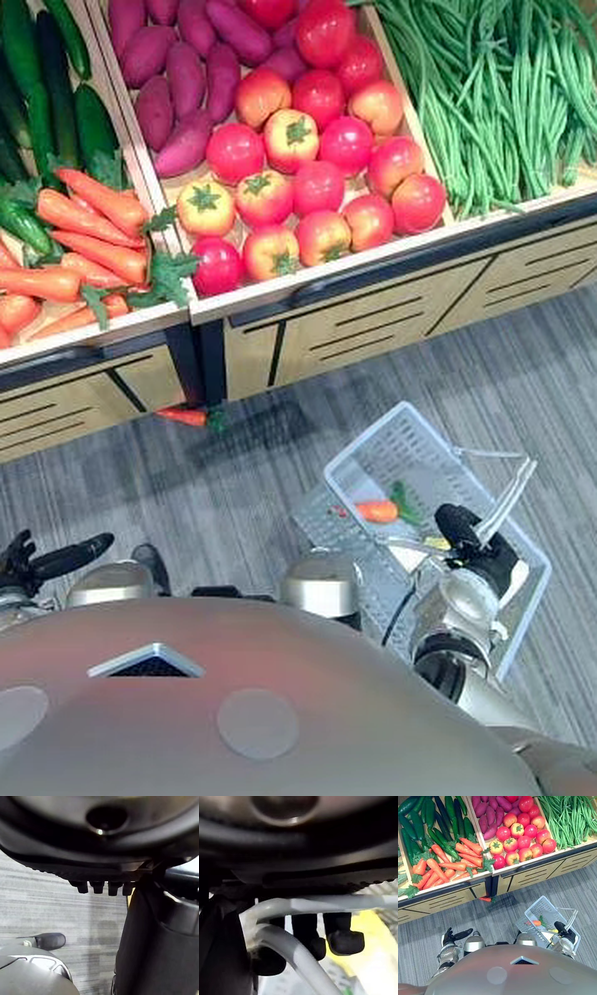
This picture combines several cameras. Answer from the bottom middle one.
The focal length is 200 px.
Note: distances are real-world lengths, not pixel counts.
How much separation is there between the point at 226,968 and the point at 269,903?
0.036m

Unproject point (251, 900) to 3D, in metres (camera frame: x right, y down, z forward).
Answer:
(-0.021, 0.002, 0.091)

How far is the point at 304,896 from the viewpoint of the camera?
92mm

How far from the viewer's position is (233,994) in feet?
0.215

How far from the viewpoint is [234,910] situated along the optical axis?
73mm

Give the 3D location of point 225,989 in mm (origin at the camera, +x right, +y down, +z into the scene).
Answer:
(-24, 31, 61)

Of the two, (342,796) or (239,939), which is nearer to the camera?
(342,796)

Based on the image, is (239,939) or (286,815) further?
(239,939)

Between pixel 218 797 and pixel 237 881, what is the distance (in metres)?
0.030

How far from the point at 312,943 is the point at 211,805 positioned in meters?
0.094

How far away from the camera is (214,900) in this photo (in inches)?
2.41

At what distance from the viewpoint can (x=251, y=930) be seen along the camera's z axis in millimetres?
90

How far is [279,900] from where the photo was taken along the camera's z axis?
0.088 meters

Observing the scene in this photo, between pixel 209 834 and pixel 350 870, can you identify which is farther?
pixel 350 870

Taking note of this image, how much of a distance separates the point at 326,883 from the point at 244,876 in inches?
1.24

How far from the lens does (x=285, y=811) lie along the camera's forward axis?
5.3cm

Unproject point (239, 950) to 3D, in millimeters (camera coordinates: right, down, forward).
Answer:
(-23, 21, 74)

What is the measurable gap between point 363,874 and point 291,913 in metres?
0.033

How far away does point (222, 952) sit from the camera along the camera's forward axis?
6.2 cm

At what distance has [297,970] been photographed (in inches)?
3.55

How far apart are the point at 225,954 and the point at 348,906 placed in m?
0.060
